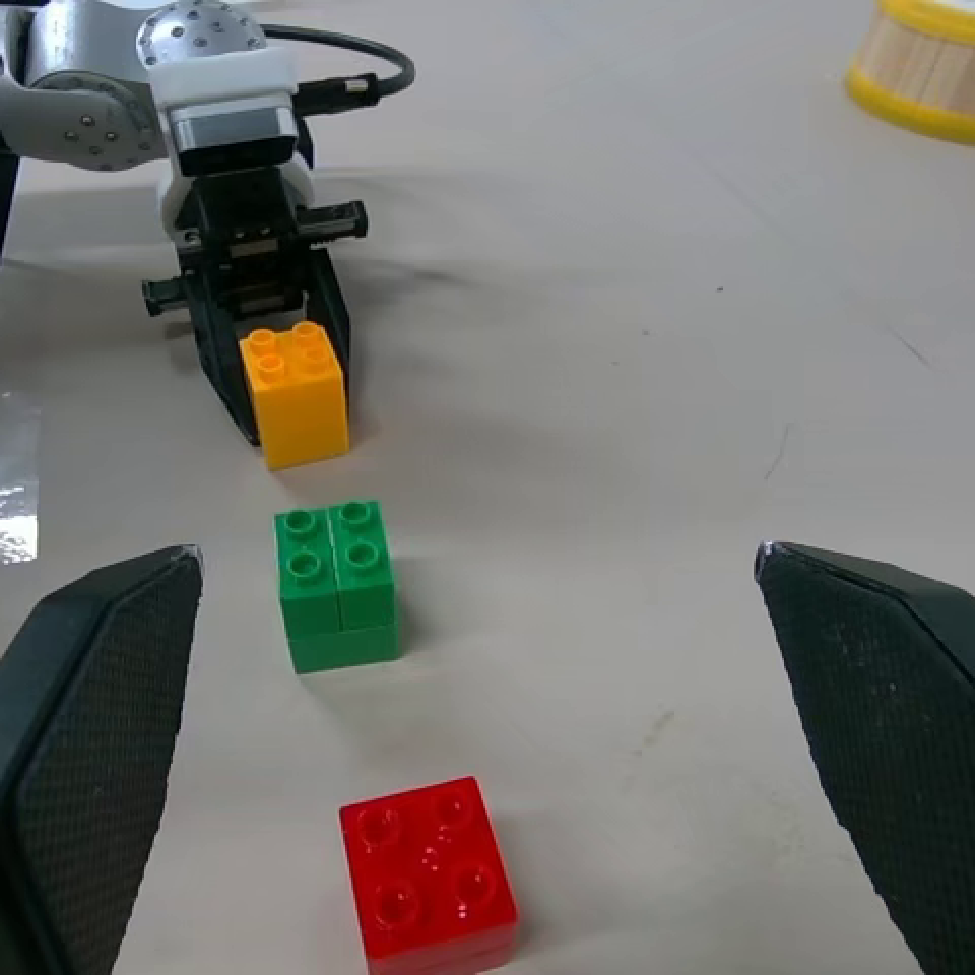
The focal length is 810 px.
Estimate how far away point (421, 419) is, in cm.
30.8
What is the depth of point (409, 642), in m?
0.240
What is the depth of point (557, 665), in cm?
23.3
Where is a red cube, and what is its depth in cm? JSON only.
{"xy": [429, 876], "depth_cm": 16.2}
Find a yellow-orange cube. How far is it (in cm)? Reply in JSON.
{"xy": [295, 393], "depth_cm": 27.2}
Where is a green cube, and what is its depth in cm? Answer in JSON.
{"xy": [328, 590], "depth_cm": 21.2}
